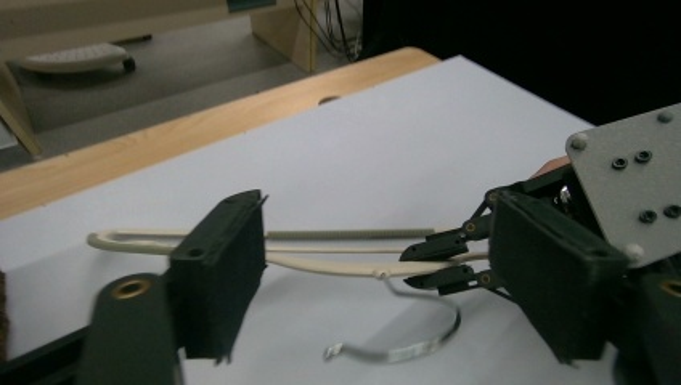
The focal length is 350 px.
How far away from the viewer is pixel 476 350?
0.821ft

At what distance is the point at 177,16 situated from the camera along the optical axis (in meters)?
1.234

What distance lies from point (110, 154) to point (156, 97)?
1.274 m

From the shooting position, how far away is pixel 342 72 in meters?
0.558

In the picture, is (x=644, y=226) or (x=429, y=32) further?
(x=429, y=32)

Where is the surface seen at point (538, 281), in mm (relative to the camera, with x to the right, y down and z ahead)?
(44, 20, 77)

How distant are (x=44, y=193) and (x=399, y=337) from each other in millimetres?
364

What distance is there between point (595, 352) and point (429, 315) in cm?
21.0

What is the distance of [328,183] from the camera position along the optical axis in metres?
0.357

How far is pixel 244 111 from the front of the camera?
18.44 inches

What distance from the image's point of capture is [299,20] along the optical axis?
5.246ft

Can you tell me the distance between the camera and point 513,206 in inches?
3.43

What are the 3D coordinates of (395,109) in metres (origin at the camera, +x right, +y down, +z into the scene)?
(0.072, -0.109, 0.458)

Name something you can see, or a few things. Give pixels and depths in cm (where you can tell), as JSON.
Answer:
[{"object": "metal hook", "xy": [408, 352], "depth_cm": 24.7}, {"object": "hanger", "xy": [322, 249]}]

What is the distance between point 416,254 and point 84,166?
369 millimetres

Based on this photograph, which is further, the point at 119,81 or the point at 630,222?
the point at 119,81

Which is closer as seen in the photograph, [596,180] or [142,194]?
[596,180]

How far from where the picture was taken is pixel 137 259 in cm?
28.2
